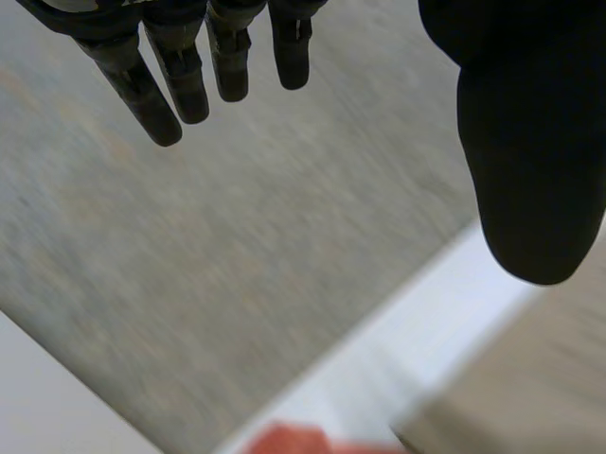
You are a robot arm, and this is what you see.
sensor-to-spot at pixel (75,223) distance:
520 mm
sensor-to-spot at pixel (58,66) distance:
490 mm
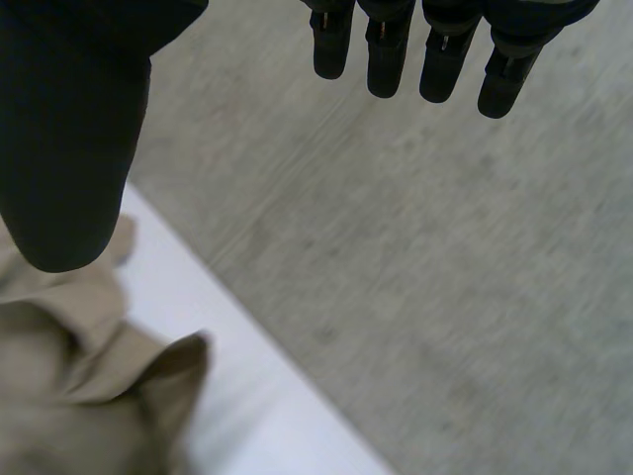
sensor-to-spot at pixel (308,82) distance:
594 mm
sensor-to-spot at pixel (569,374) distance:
491 mm
